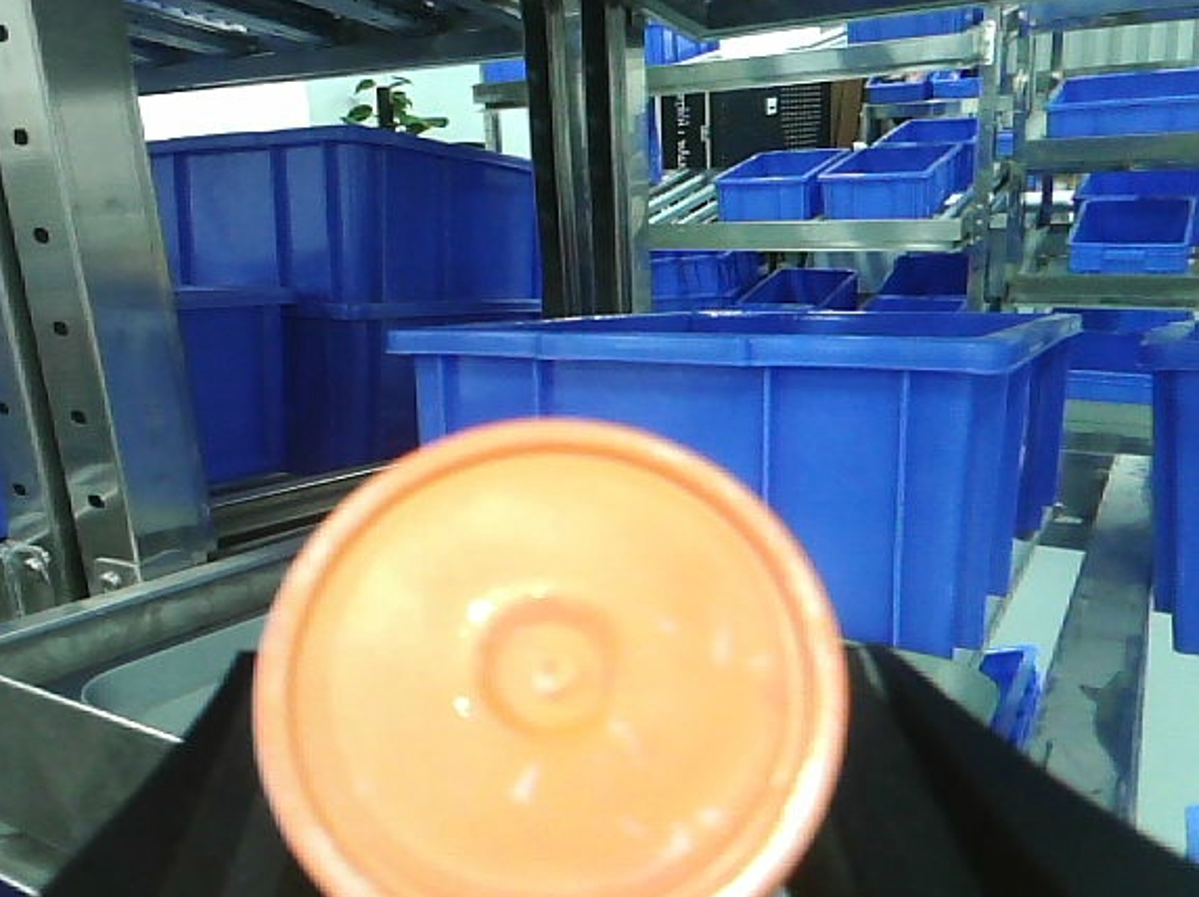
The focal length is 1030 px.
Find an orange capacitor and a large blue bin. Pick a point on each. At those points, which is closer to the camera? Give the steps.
Orange capacitor: at (551, 674), depth ≈ 9.3 cm
Large blue bin: at (346, 214), depth ≈ 97.5 cm
Compare the depths: 9.3 < 97.5
Closer to the camera: orange capacitor
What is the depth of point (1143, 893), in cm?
7.1
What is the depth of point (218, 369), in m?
0.91
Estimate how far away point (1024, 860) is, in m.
0.08
